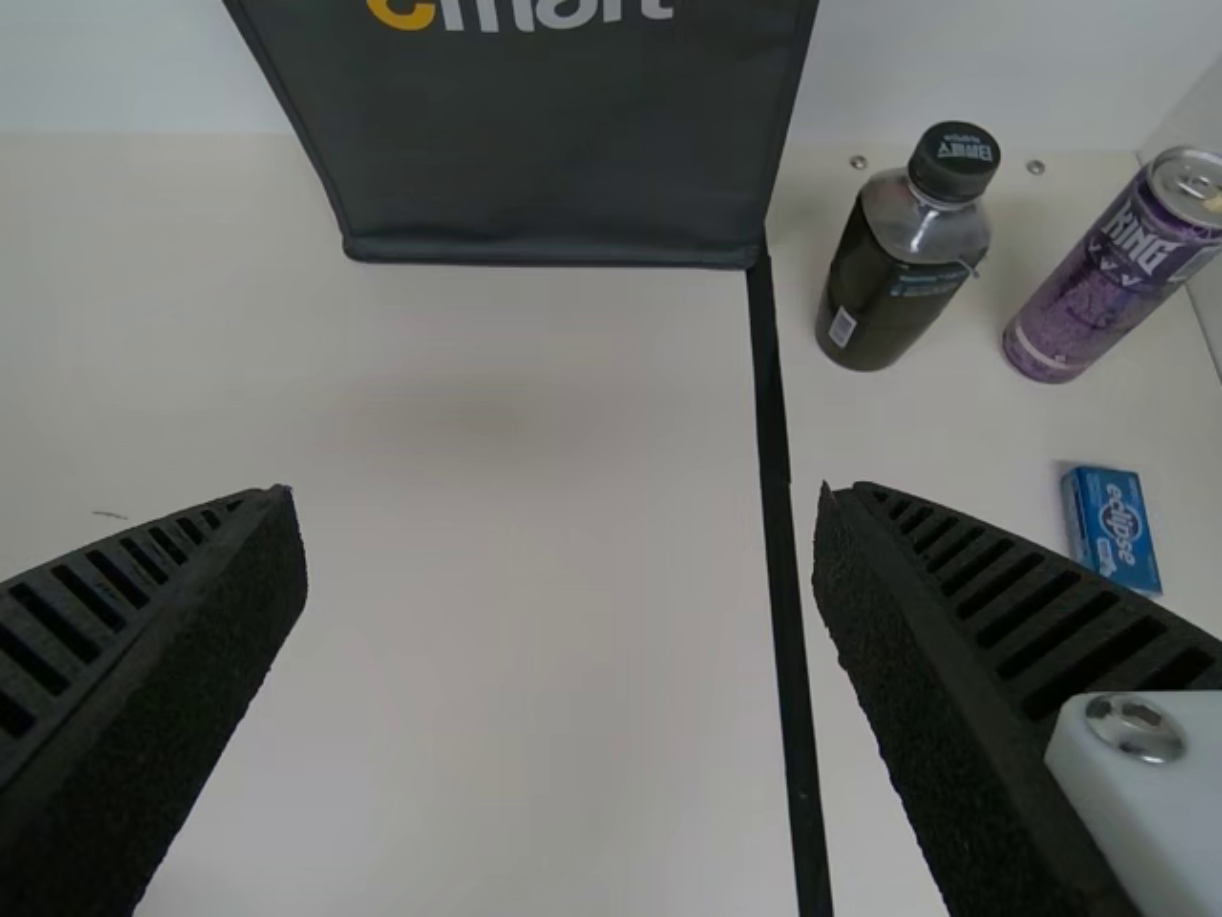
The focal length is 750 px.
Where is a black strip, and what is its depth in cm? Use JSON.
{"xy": [812, 874], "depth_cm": 38.2}
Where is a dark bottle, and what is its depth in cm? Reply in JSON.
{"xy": [919, 234], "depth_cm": 39.3}
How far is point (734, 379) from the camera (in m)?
0.504
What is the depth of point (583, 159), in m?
0.459
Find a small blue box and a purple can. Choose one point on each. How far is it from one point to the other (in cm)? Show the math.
Small blue box: at (1104, 505), depth: about 44.9 cm
Purple can: at (1156, 237), depth: about 38.1 cm
Gap in the image plane: about 14.3 cm
Depth gap = 44.9 - 38.1 = 6.8 cm
Total distance = sqrt(gap in the image plane^2 + depth gap^2) = sqrt(14.3^2 + 6.8^2) = 15.8 cm
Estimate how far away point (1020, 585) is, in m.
0.083
